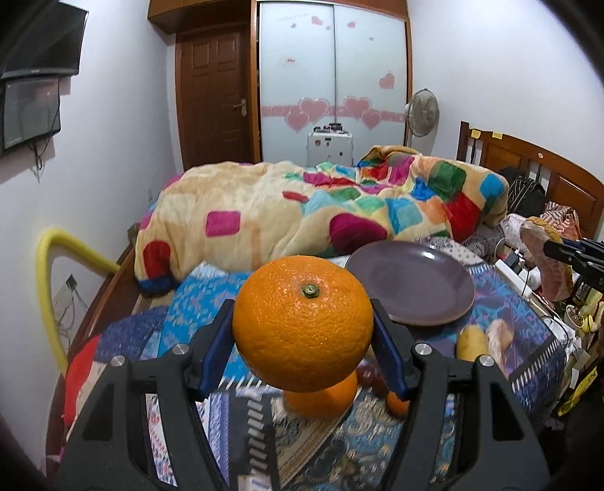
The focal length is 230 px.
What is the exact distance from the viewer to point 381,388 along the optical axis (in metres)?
0.170

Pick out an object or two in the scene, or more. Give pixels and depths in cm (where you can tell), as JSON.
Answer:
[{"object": "yellow foam tube", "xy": [43, 272]}, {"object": "dark purple plate", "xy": [412, 291], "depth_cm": 29.0}, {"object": "wooden headboard", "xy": [536, 170]}]

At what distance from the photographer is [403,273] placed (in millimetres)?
324

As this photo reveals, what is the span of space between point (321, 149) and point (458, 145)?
3.707 ft

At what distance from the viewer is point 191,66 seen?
180.4cm

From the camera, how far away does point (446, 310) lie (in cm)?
24.6

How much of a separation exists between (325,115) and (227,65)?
1.306 m

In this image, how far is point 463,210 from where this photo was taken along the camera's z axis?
0.612 m

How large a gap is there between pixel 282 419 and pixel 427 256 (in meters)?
0.322

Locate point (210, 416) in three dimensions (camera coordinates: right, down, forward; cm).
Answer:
(-8.5, 15.8, 15.5)

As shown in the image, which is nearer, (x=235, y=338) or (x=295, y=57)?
(x=235, y=338)

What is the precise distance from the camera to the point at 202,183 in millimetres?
665

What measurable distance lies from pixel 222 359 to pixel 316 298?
0.149 ft

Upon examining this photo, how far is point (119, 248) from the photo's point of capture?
121.1 cm

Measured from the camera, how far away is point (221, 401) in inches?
6.77

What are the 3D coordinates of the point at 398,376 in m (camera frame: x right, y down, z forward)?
(0.032, 0.045, 0.064)

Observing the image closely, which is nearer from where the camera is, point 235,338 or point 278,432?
point 235,338
